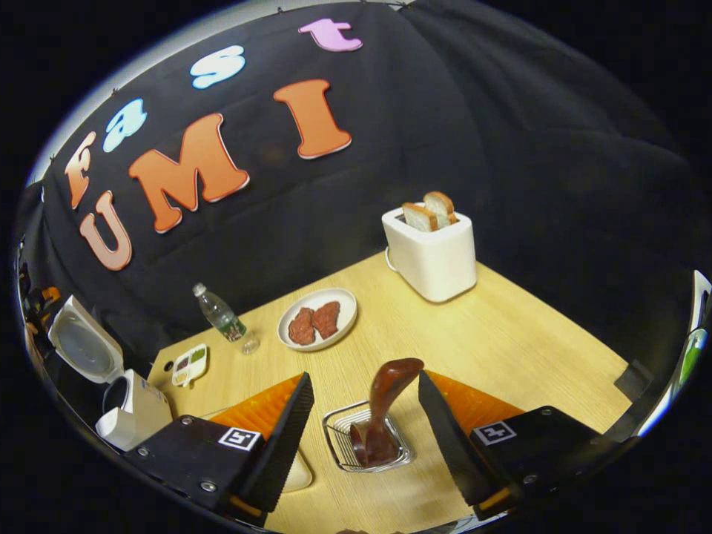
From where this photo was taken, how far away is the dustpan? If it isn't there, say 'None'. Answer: None
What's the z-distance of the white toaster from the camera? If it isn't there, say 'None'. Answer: In this image, the depth of the white toaster is roughly 38.0 cm.
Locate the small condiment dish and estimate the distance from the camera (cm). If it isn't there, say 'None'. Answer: [189, 365], 52.1 cm
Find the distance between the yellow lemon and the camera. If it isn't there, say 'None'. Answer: None
